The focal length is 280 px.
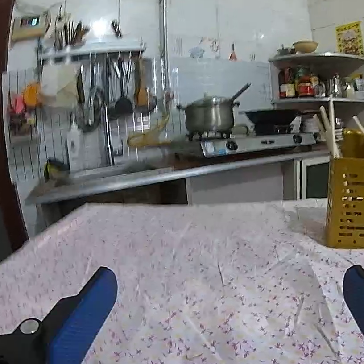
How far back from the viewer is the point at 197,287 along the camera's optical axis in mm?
299

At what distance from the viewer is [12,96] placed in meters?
1.21

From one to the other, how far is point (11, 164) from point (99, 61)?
722 millimetres

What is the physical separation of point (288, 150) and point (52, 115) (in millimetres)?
1259

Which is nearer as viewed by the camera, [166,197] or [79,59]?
[166,197]

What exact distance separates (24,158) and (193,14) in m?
1.33

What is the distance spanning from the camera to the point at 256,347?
195 mm

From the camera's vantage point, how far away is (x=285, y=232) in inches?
16.28

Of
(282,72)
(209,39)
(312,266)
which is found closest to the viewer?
(312,266)

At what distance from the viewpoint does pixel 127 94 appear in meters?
1.42

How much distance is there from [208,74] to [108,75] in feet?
2.12

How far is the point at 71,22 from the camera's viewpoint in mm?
1251

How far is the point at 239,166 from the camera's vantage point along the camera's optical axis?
1.12 metres

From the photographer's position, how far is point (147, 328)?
9.27 inches

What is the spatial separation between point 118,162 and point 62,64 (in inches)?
23.68

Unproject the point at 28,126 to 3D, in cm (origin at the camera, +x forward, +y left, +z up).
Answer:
(115.8, 74.5, 26.6)

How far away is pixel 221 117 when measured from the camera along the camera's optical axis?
1285mm

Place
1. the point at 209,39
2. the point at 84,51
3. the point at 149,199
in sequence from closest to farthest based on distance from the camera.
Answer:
the point at 149,199 < the point at 84,51 < the point at 209,39

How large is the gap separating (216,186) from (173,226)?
699mm

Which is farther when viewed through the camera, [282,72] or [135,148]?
[282,72]

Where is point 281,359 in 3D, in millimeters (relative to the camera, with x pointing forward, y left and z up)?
(176, -74, -143)

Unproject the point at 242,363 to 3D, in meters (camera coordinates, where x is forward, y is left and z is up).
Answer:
(0.180, -0.042, -0.144)

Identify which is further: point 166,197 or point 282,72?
point 282,72
